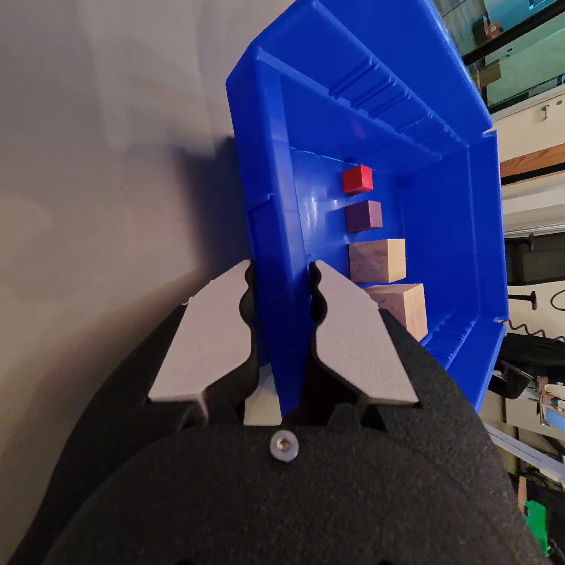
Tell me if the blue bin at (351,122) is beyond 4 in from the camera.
yes
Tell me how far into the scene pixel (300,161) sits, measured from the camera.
About 18.8 cm from the camera.
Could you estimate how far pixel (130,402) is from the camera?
Estimated at 6.0 cm.
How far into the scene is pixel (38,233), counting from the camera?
Maybe 9.5 cm.
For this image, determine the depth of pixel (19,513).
Estimated at 8.9 cm.
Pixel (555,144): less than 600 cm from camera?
yes
